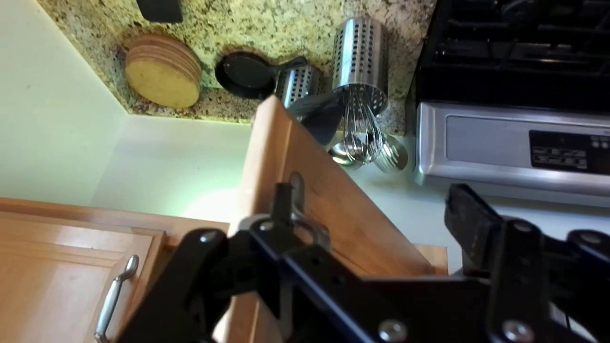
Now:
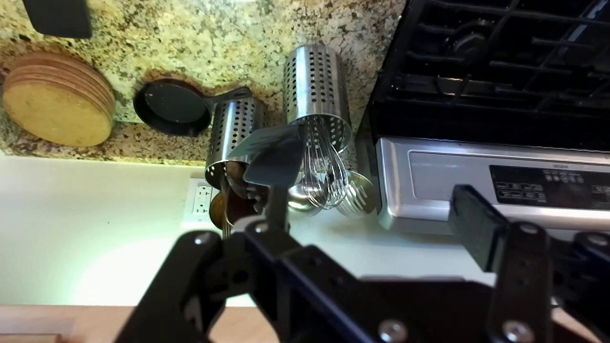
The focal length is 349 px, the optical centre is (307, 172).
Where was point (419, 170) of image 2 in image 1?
[454, 133]
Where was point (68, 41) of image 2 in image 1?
[167, 24]
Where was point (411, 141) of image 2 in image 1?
[450, 106]
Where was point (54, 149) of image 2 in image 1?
[160, 109]
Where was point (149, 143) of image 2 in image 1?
[228, 105]
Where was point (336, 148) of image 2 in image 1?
[375, 113]
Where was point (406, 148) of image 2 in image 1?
[444, 112]
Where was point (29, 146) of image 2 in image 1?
[143, 107]
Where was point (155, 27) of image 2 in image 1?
[228, 10]
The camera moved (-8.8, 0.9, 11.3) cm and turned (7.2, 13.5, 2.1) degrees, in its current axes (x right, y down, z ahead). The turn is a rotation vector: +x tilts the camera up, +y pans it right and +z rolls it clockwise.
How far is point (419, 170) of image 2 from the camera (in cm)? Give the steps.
In image 1: (454, 133)
Lens distortion: small
Corrected for the turn = (454, 133) rotated by (-7.2, -13.5, -2.1) degrees = (363, 175)
Parallax in x = 363 - 419 = -56 px
Pixels from centre = 363 - 307 = 56 px
Depth = (focal length · move right - pixels from centre · move ahead) / parallax = (349 · (-8.8) - 56 · 11.3) / (-56) = (-3071.2 - 632.8) / (-56) = -3704 / (-56) = 66.1 cm
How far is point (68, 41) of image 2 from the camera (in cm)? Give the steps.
In image 1: (167, 24)
Lens distortion: small
Corrected for the turn = (167, 24) rotated by (-7.2, -13.5, -2.1) degrees = (64, 65)
Parallax in y = 65 - 41 = 24 px
Pixels from centre = 65 - 172 = -107 px
Depth = (focal length · move down - pixels from centre · move ahead) / parallax = (349 · 0.9 - (-107) · 11.3) / 24 = (314.1 - (-1209.1)) / 24 = 1523.2 / 24 = 63.5 cm
